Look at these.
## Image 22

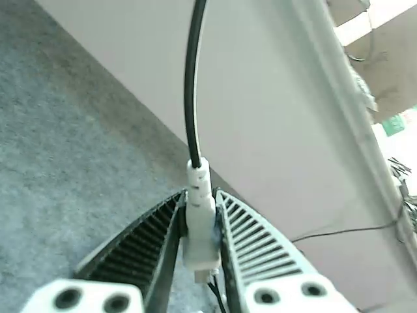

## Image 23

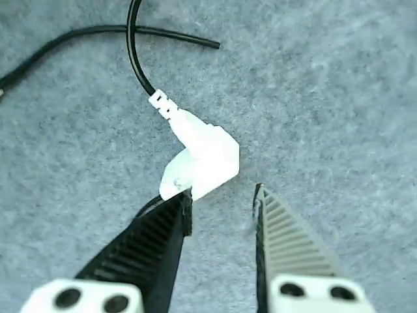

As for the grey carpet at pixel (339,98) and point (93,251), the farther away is point (93,251).
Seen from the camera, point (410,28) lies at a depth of 15.7 centimetres.
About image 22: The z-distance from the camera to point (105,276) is 8.2 centimetres.
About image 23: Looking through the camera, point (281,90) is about 17.3 centimetres away.
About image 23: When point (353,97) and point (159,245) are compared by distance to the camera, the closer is point (159,245).
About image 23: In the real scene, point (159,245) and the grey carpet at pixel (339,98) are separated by 13.7 centimetres, point to point.
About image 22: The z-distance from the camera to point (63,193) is 24.7 centimetres.
